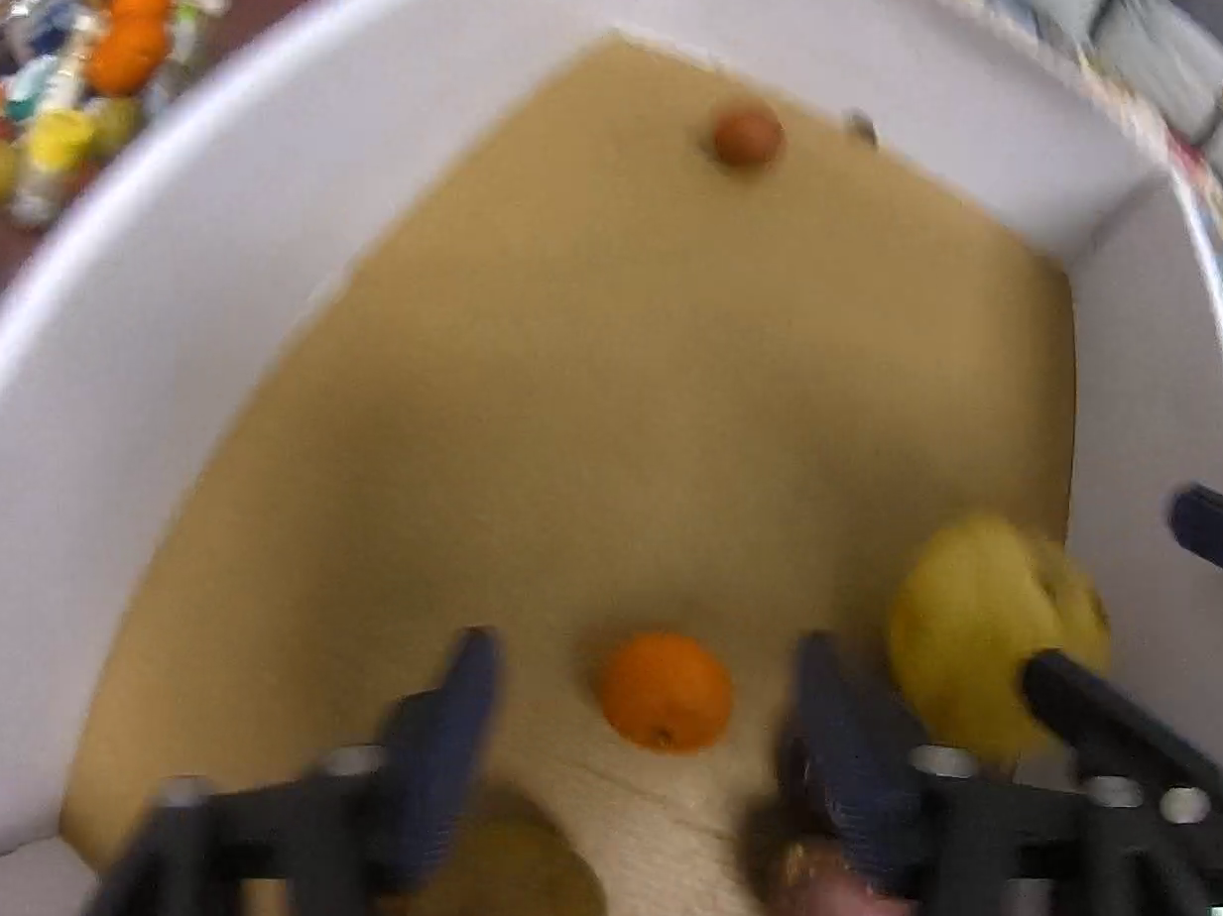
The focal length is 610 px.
Would moving the gripper leftward in the image take it from the big yellow fruit at (x=989, y=595) toward the orange at (x=664, y=688)? yes
If the arm must stay on the far side of the orange at (x=664, y=688) from the big yellow fruit at (x=989, y=595), which side of the orange at (x=664, y=688) should it be on, left or right? left
